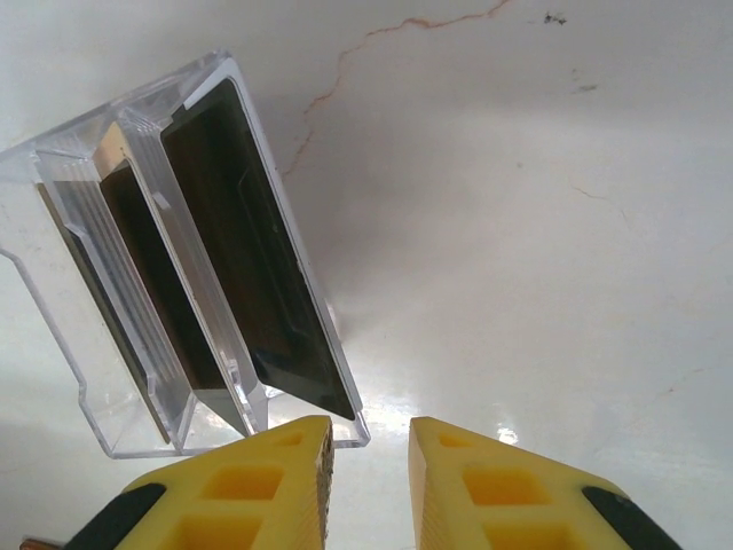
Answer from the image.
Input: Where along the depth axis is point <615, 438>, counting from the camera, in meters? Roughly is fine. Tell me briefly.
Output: Point <615, 438> appears at a camera distance of 0.18 m.
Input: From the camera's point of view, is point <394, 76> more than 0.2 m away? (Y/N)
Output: N
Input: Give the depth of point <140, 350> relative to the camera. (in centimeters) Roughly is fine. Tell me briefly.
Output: The camera is separated from point <140, 350> by 13 cm.
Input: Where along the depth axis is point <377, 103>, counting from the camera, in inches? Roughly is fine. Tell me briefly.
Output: Point <377, 103> appears at a camera distance of 6 in.
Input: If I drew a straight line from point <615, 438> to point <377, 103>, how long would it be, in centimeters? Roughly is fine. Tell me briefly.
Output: The vector from point <615, 438> to point <377, 103> has a length of 16 cm.
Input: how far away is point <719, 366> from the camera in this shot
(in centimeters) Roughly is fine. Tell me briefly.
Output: Point <719, 366> has a depth from the camera of 17 cm.
